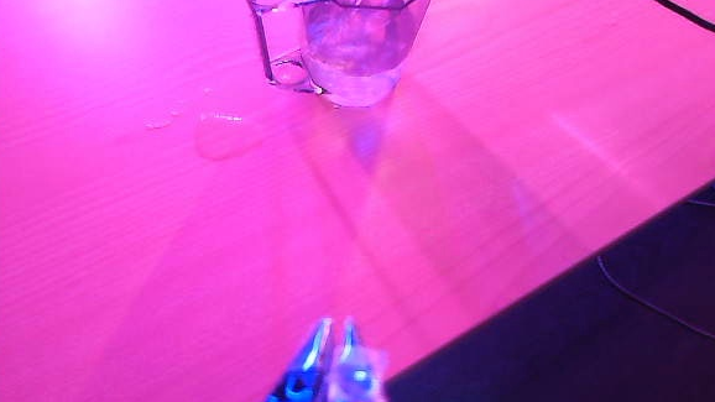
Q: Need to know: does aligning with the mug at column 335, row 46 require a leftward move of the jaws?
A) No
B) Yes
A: B) Yes
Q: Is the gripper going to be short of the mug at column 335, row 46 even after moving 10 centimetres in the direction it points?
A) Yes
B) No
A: A) Yes
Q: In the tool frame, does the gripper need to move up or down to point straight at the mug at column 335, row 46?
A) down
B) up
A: A) down
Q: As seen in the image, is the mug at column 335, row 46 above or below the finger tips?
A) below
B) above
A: B) above
